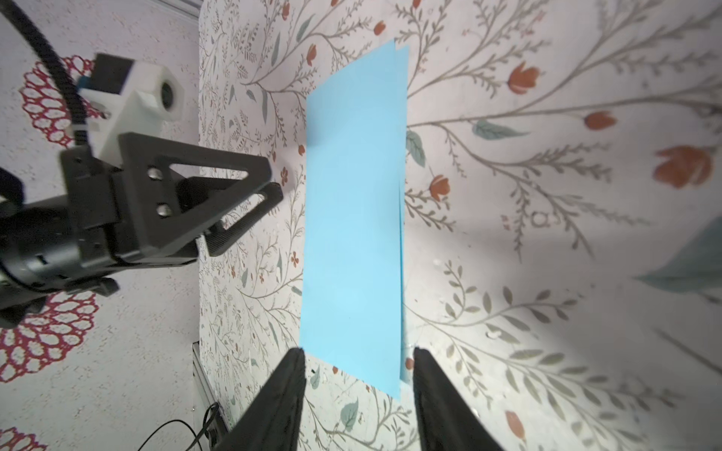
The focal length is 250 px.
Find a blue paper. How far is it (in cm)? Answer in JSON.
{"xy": [357, 105], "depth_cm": 17.4}
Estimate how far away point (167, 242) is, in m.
0.140
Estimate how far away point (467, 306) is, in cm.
12.1
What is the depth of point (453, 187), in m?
0.125
